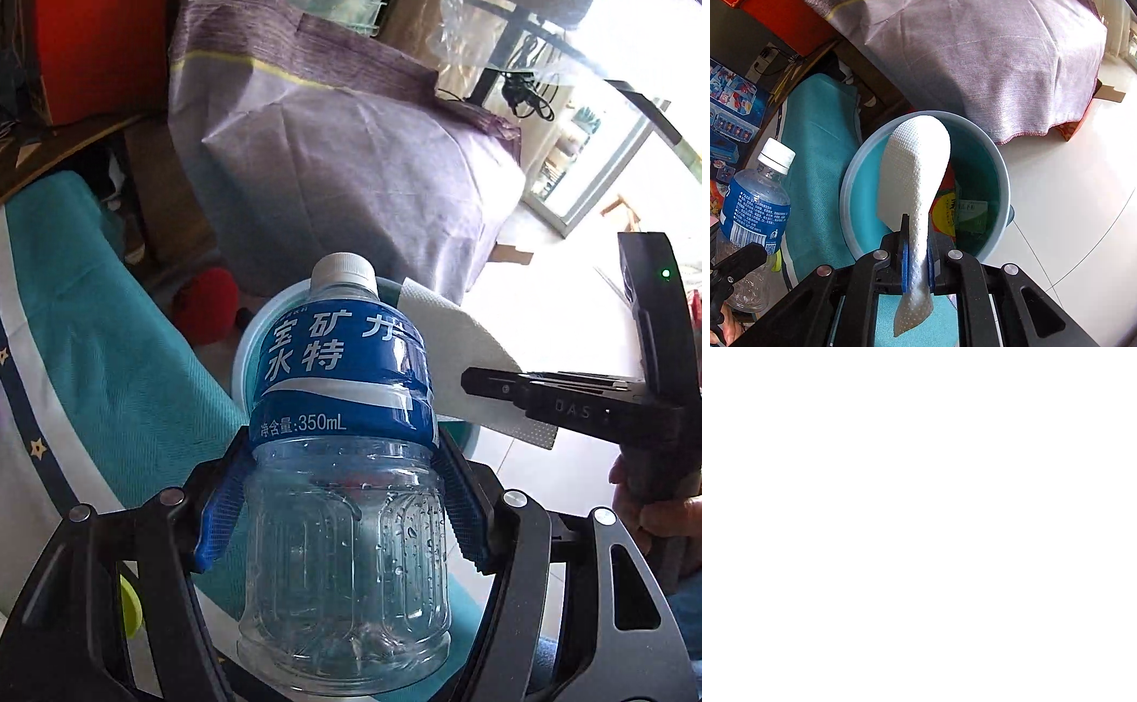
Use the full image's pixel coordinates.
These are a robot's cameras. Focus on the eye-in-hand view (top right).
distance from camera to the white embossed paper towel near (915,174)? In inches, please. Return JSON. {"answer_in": 4.5}
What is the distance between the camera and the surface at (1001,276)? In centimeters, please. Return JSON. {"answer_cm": 6.3}
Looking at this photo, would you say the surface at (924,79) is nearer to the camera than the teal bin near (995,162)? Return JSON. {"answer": false}
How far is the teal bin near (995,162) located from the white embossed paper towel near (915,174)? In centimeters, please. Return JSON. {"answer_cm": 11.5}
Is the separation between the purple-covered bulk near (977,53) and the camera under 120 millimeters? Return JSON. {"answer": false}
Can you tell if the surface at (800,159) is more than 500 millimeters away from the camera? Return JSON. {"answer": false}
